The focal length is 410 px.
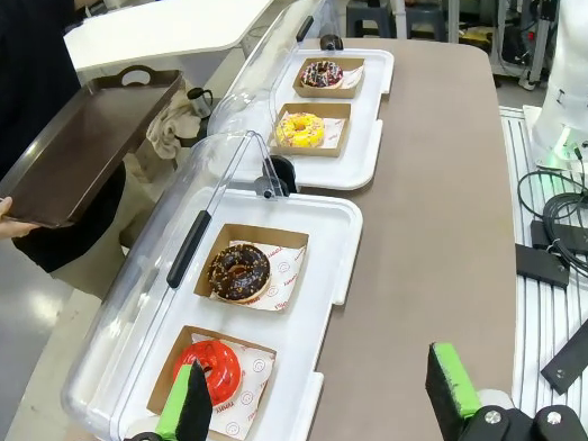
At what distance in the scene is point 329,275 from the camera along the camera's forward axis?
0.578 m

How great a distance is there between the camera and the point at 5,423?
1306 millimetres

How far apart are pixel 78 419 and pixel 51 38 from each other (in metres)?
0.631

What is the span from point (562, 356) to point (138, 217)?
0.958 metres

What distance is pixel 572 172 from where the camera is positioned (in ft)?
2.608

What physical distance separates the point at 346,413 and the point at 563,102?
78.6 centimetres

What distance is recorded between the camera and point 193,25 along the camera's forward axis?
134.3cm

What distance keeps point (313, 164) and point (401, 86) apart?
0.318 meters

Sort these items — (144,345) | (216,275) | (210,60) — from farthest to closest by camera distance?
(210,60) → (216,275) → (144,345)

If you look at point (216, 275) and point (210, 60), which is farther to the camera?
point (210, 60)

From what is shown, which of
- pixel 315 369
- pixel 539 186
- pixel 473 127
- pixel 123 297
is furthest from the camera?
pixel 539 186

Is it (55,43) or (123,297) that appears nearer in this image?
(123,297)

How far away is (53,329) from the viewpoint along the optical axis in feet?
5.212

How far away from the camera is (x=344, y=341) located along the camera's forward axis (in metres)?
0.520

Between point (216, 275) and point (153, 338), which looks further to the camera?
point (216, 275)

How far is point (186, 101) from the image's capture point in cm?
167.9

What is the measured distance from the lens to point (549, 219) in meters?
0.721

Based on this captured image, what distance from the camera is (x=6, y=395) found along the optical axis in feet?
4.582

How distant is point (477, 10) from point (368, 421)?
283.0 centimetres

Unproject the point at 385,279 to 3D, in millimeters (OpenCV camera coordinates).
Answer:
(131, 83, 569)

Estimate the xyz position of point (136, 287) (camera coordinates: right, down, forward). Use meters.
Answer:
(-0.165, 0.069, 0.402)

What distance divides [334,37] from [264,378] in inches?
30.47

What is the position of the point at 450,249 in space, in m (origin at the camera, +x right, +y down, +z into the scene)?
(0.236, 0.041, 0.582)
